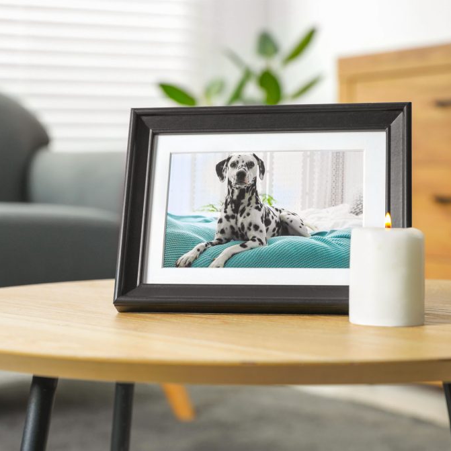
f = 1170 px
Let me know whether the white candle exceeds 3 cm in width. yes
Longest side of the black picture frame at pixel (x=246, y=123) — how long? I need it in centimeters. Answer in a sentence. Based on the photo, the length of the black picture frame at pixel (x=246, y=123) is estimated at 29.9 cm.
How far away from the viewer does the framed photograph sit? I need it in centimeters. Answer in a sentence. The camera depth at the framed photograph is 107.4 cm.
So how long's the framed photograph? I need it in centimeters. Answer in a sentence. The real-world length of the framed photograph comes to approximately 27.9 cm.
